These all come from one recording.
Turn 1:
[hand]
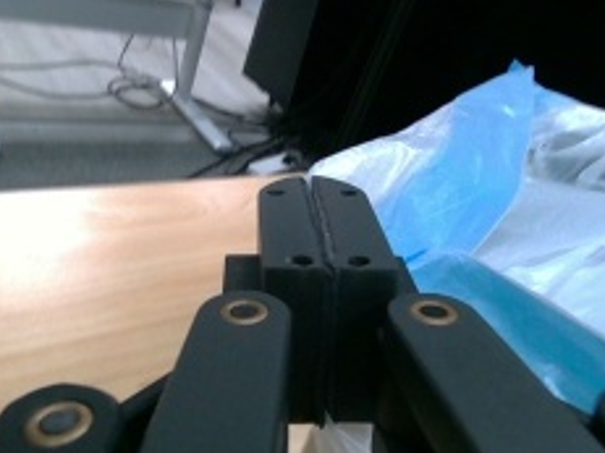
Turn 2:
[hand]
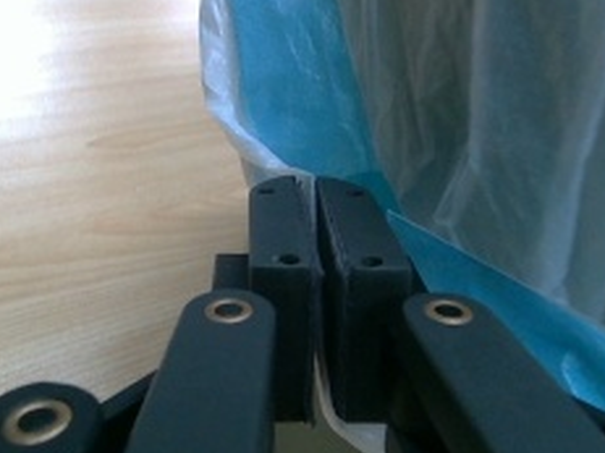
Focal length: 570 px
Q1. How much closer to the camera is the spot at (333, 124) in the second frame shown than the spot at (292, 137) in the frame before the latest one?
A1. 1.92 m

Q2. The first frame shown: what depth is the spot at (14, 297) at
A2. 0.36 m

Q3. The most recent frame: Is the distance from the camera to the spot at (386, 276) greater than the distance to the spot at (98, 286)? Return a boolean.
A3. false

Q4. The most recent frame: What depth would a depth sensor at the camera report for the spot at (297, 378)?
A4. 0.09 m

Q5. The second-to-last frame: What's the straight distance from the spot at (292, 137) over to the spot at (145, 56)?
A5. 0.81 m

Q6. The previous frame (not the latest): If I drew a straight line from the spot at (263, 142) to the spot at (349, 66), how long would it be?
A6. 0.45 m

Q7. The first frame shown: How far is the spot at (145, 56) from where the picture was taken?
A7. 2.41 m

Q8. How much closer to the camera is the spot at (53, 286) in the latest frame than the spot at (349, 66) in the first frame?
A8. 1.58 m

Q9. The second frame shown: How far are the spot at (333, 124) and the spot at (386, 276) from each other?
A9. 0.09 m

